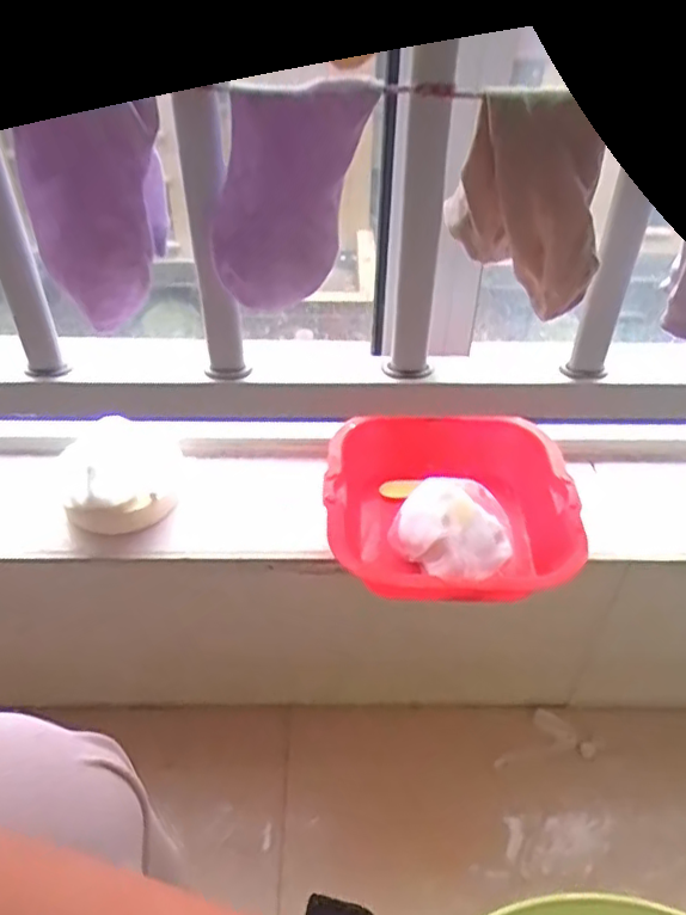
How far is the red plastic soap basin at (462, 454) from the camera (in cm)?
57.0
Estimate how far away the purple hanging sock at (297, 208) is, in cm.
40.9
